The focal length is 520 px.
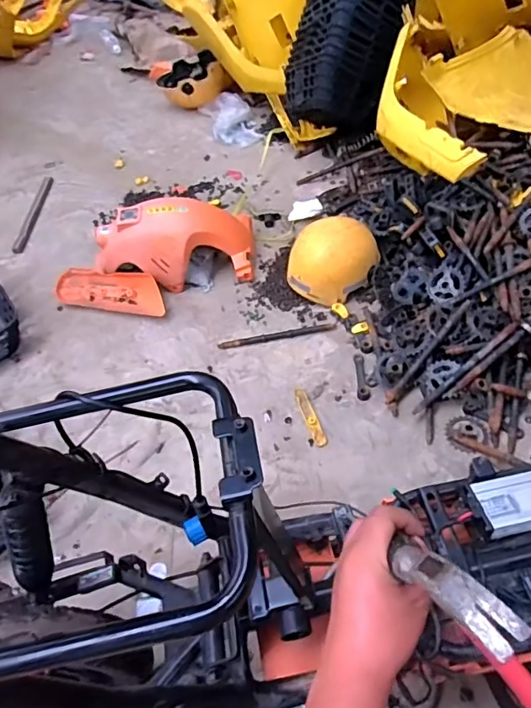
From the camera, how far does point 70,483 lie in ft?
1.817

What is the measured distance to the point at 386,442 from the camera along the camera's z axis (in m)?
1.103

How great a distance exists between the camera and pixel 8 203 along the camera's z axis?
186.4cm

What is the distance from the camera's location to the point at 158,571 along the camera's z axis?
96.9 cm

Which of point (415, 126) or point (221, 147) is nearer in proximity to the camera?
point (415, 126)

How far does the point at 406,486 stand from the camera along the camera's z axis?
1.028 m

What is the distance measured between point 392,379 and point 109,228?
0.834 meters

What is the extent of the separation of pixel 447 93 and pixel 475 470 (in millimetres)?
1118

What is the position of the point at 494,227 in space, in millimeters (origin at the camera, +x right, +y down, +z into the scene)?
(531, -292, 1217)

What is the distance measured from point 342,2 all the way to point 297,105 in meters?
0.309

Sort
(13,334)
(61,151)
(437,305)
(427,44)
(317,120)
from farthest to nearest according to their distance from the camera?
(61,151) > (317,120) > (427,44) > (13,334) > (437,305)

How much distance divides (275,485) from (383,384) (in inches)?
13.04

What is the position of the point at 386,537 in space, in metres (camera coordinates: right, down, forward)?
(0.096, 0.146, 0.417)

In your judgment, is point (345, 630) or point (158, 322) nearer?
point (345, 630)

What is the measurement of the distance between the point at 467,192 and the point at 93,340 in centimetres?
102.6

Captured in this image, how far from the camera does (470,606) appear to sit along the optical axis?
30.0cm

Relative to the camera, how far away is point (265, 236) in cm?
157.3

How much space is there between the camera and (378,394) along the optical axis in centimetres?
117.2

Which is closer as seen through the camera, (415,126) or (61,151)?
(415,126)

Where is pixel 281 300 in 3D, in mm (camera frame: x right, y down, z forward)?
(44, -143, 1397)

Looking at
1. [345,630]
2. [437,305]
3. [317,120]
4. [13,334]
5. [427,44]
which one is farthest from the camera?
[317,120]

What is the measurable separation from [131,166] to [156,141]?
0.172m

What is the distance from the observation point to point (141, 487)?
0.614 m
